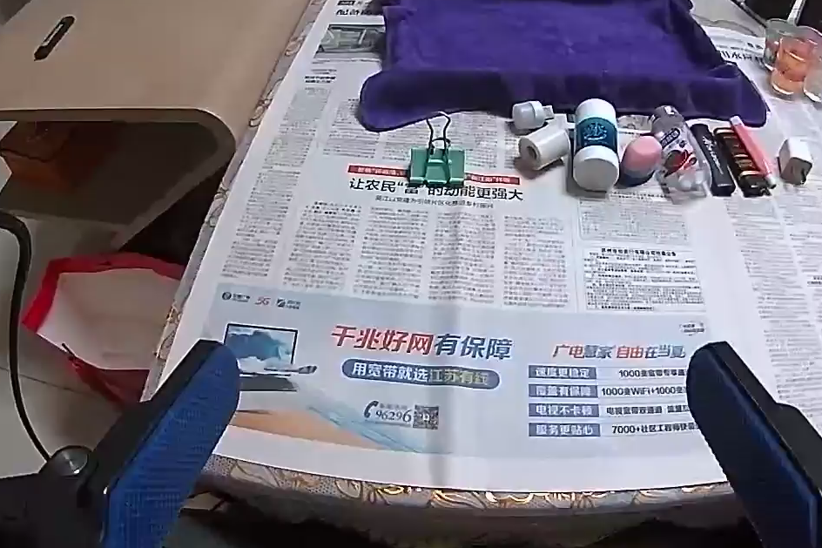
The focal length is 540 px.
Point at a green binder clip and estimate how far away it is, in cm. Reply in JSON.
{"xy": [436, 159], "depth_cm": 42.0}
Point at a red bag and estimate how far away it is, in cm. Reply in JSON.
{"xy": [99, 312], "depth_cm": 55.9}
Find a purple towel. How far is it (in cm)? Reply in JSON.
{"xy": [543, 42], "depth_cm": 52.0}
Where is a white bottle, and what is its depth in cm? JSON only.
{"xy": [596, 146], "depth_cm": 39.1}
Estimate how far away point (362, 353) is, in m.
0.312
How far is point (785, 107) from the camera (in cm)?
46.6
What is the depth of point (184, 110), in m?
0.406
